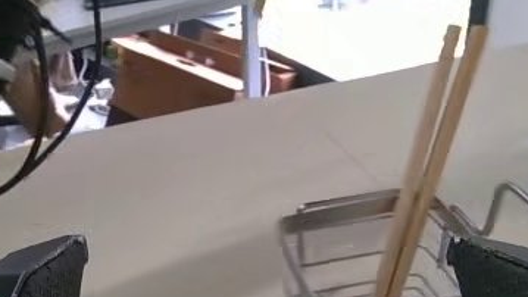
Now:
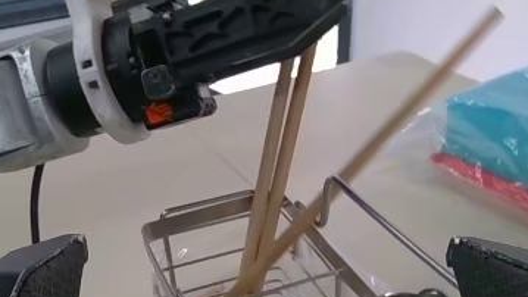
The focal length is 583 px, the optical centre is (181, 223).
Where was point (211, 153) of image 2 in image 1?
[330, 142]
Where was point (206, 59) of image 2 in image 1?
moved
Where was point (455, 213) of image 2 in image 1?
out of view
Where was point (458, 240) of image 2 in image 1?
on the gripper
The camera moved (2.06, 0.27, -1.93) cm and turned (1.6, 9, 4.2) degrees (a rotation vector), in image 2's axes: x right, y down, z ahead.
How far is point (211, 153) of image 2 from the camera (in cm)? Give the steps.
Match in image 1: (330, 142)
Lens distortion: small
Corrected for the turn = (330, 142) rotated by (-1.6, -9, -4.2) degrees = (230, 153)
Shift in x = 230 - 211 = 19 px
Pixels from centre = 230 - 181 = 49 px
Depth = (focal length · move right - pixels from centre · move ahead) / shift = (583 · 2.06 - 49 · (-1.93)) / 19 = (1200.98 - (-94.57)) / 19 = 1295.55 / 19 = 68.2 cm
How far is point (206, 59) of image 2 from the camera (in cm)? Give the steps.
Match in image 1: it moved, so can't triangulate
Estimated depth ≈ 23.1 cm
